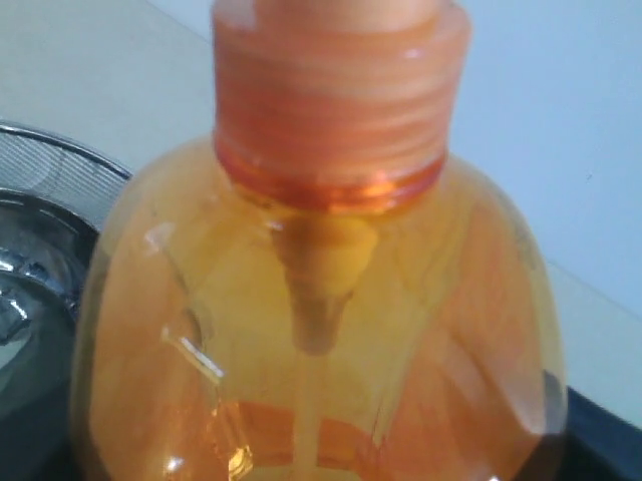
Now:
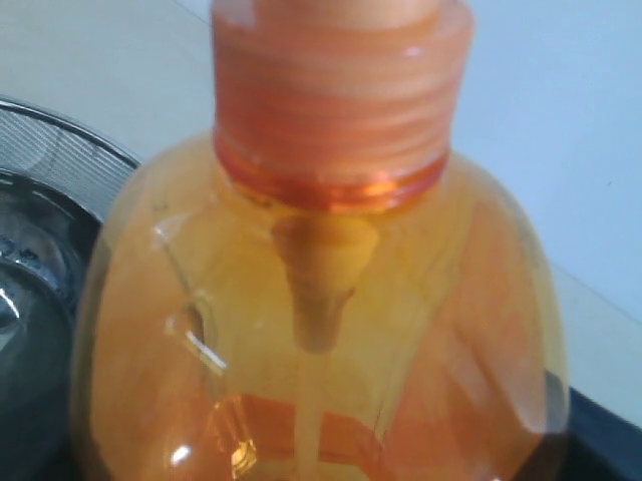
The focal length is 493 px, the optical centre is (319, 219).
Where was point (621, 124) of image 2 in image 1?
[590, 130]
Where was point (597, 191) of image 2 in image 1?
[572, 194]
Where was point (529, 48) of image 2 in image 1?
[500, 61]
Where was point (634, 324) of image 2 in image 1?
[613, 319]
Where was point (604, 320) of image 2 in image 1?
[583, 316]
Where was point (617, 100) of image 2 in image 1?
[585, 107]
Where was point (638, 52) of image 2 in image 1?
[602, 62]
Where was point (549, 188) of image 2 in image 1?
[526, 192]
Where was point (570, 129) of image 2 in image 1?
[543, 136]
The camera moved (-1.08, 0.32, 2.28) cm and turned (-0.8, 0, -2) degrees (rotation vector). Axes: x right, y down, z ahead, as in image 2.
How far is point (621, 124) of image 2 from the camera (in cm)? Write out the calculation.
Match in image 1: (590, 130)
Lens distortion: small
With the camera's turn undone = (590, 130) rotated by (0.8, 0, 2) degrees = (594, 132)
Shift in x = 594 - 621 = -27 px
Pixels from centre = 594 - 319 = 275 px
Depth = (focal length × move right - pixels from centre × move ahead) / shift = (493 × (-1.08) - 275 × 2.28) / (-27) = (-532.44 - 627) / (-27) = -1159.44 / (-27) = 42.9 cm
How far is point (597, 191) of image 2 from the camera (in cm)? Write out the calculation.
Match in image 1: (572, 194)
Lens distortion: small
With the camera's turn undone = (572, 194) rotated by (0.8, 0, 2) degrees = (573, 196)
Shift in x = 573 - 597 = -24 px
Pixels from centre = 573 - 319 = 254 px
Depth = (focal length × move right - pixels from centre × move ahead) / shift = (493 × (-1.08) - 254 × 2.28) / (-24) = (-532.44 - 579.12) / (-24) = -1111.56 / (-24) = 46.3 cm
